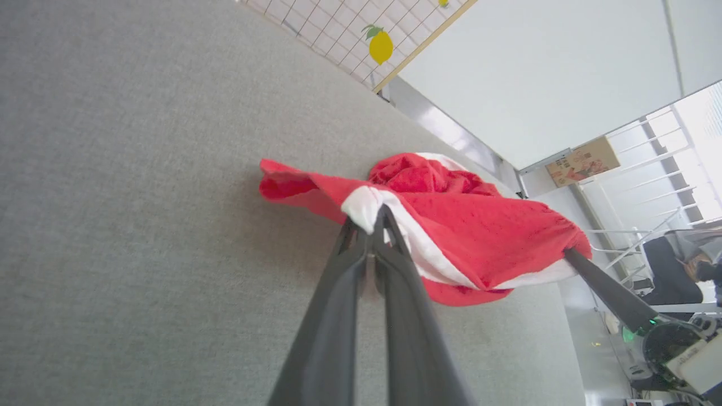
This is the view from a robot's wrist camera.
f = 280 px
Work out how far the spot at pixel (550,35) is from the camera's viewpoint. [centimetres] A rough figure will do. 96 centimetres
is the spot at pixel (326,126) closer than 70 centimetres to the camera yes
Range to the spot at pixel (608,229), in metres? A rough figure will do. 2.82 metres
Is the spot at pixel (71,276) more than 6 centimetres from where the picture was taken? yes
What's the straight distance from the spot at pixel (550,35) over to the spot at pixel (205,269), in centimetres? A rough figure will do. 126 centimetres
